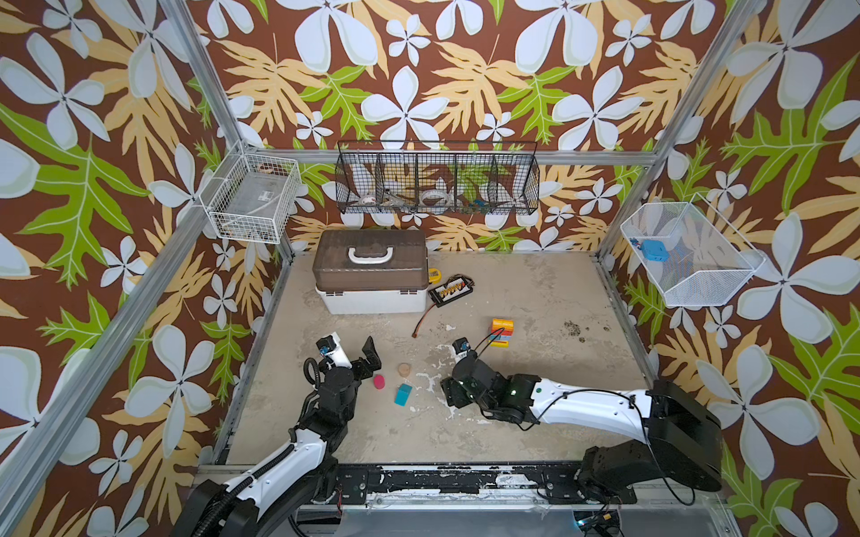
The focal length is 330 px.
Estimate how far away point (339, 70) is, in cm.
79.1
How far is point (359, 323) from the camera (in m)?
1.041
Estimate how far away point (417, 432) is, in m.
0.838
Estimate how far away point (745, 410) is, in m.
0.692
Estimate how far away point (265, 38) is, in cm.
74.0
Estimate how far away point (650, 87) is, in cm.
82.3
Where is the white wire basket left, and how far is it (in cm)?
(251, 198), 86.9 cm
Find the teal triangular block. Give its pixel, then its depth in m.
(402, 393), 0.886 m
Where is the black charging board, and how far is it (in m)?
(457, 286), 1.110 m
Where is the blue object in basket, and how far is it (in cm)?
(652, 250), 87.1 cm
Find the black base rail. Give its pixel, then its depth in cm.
(515, 483), 76.5 cm
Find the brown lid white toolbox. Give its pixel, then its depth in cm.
(374, 271), 89.1 cm
